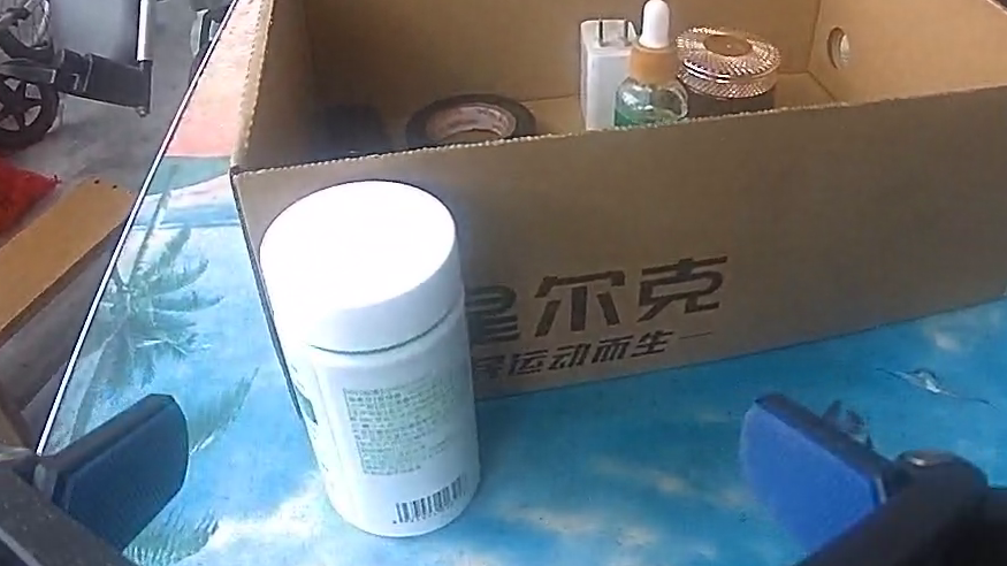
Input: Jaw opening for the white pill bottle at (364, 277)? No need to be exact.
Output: approx. 5 cm
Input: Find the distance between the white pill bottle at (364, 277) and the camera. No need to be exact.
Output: approx. 22 cm
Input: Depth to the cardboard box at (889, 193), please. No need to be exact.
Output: approx. 29 cm
